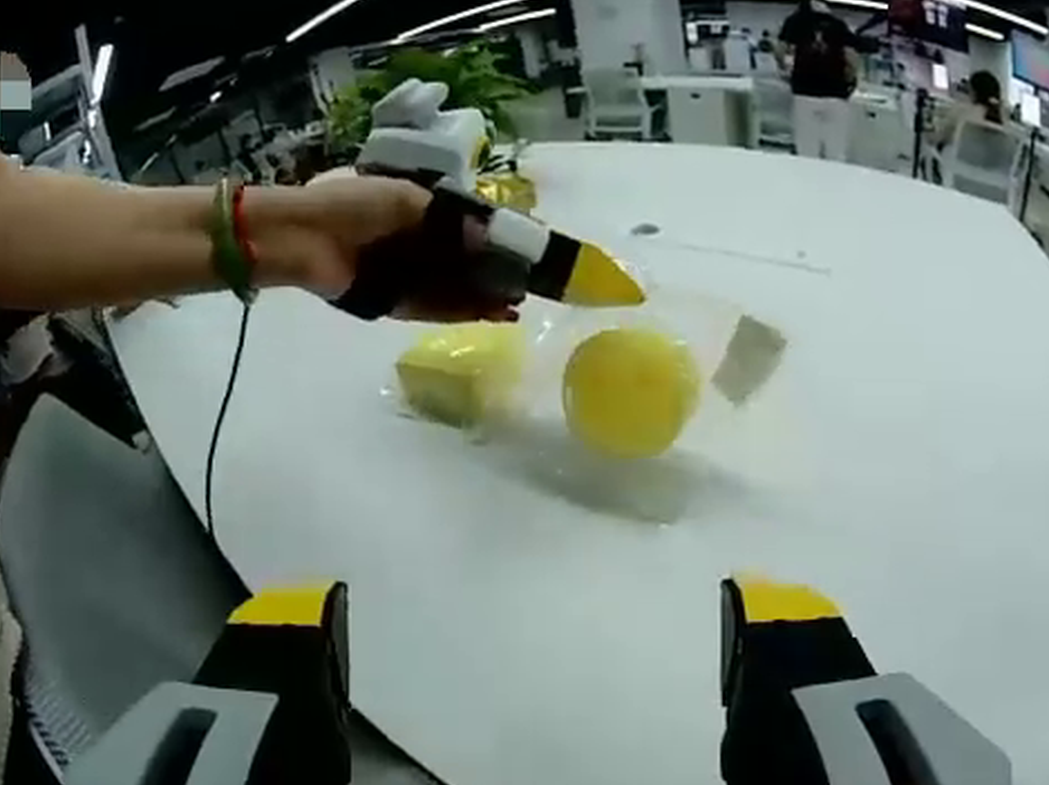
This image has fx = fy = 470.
A rangefinder aimed at the potted green plant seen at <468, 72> accidentally measured the yellow silicone block seen at <457, 374> instead. Is the resulting reading for the potted green plant too high or too low?
a. too high
b. too low
Answer: b. too low
Would a stick that only spans the distance from the camera to the potted green plant be long enough to touch the round yellow silicone ball from the camera?
a. yes
b. no
Answer: a. yes
If y coordinates were measured upward from the bottom edge of the photo, which of the yellow silicone block seen at <457, 374> or the potted green plant would have the larger y?
a. the potted green plant
b. the yellow silicone block
Answer: a. the potted green plant
Using top-left origin pixel coordinates, which of the yellow silicone block seen at <457, 374> or the potted green plant has the minimum vertical coordinate?
a. the yellow silicone block
b. the potted green plant
Answer: b. the potted green plant
If a pointer landed on the round yellow silicone ball when it was meant for the yellow silicone block seen at <457, 374>, which direction would correct it, right or left?
a. right
b. left
Answer: b. left
Seen from the camera, which direction should I sweep my arm to get from the yellow silicone block seen at <457, 374> over to the round yellow silicone ball: right or left?
a. right
b. left
Answer: a. right
